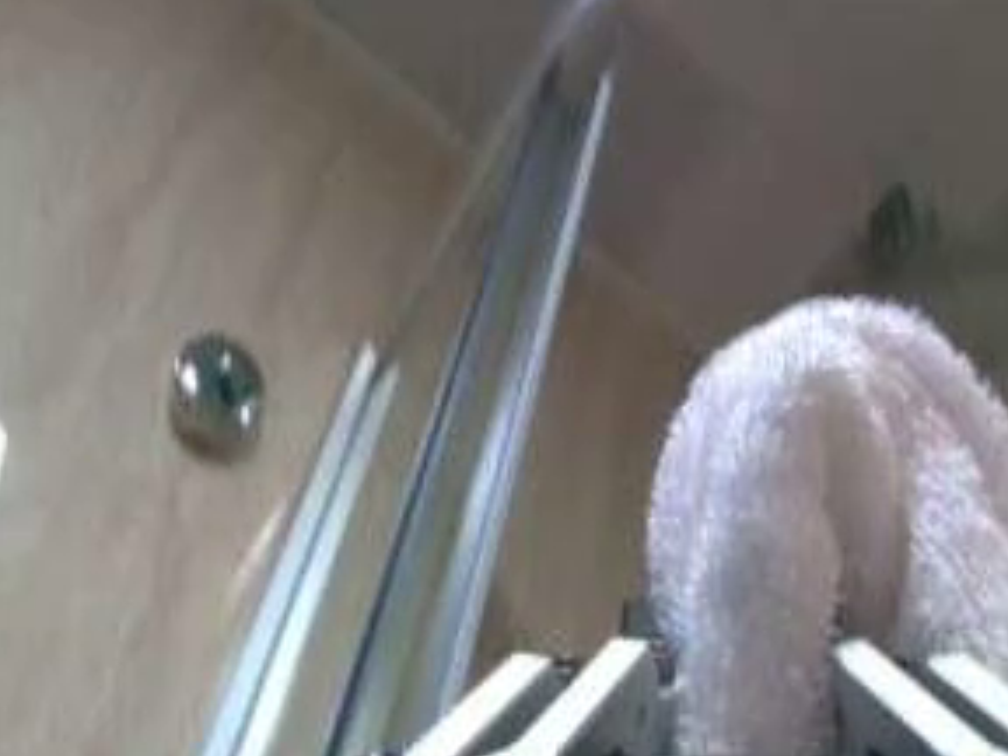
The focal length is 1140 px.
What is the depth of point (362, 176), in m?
1.428
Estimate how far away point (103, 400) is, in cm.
108.7
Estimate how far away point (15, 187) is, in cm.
113.8
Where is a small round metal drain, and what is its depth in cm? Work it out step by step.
Pixel: (211, 376)
Endpoints: (168, 389), (262, 402)
Size in the image = sqrt((262 - 168)**2 + (402 - 389)**2) = 95 px
Real size ~ 9.0 cm
Depth = focal length * real size / size in the image = 1140 * 9.0 / 95 = 108.0 cm
